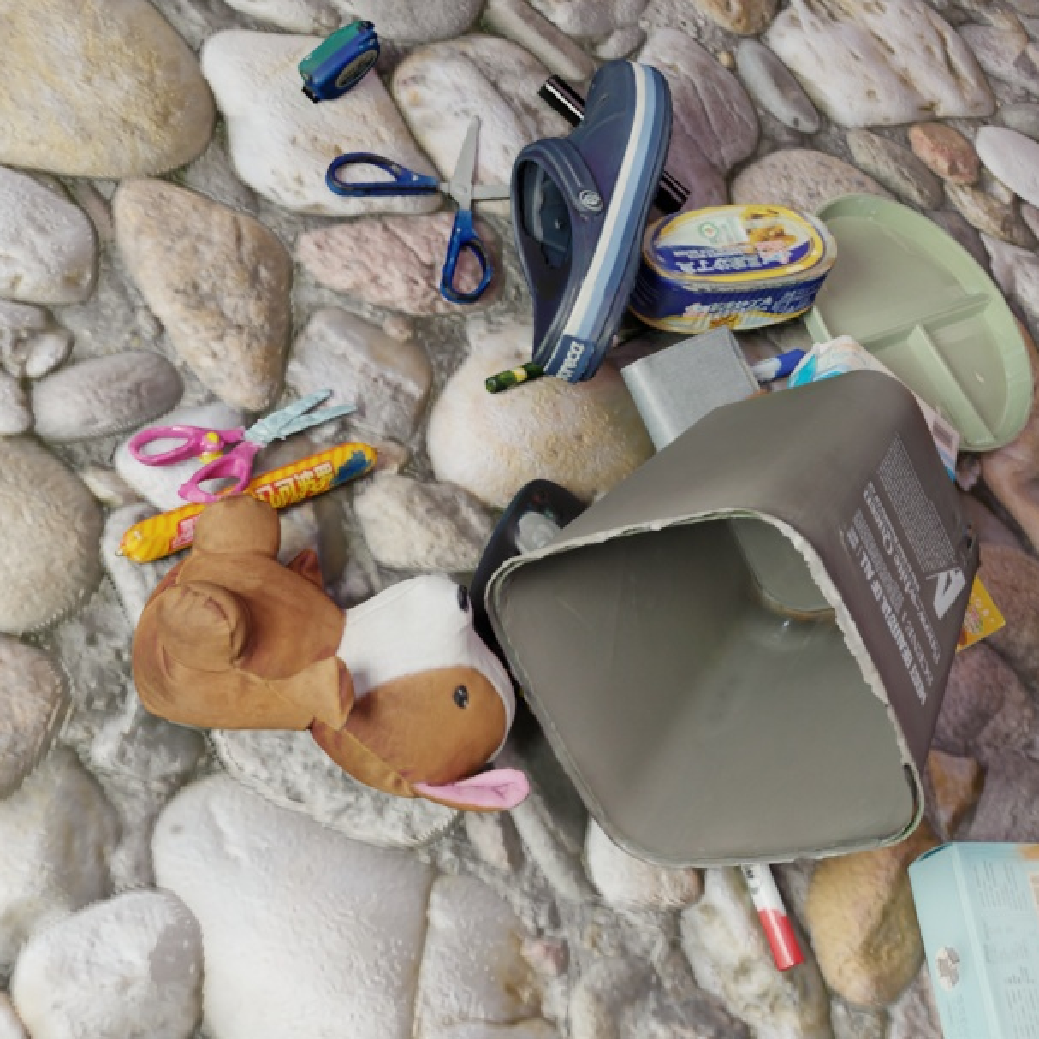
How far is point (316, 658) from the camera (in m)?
0.709
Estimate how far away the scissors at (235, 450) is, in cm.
85.2
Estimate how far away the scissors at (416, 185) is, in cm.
102.6
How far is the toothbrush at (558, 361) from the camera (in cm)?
103.0
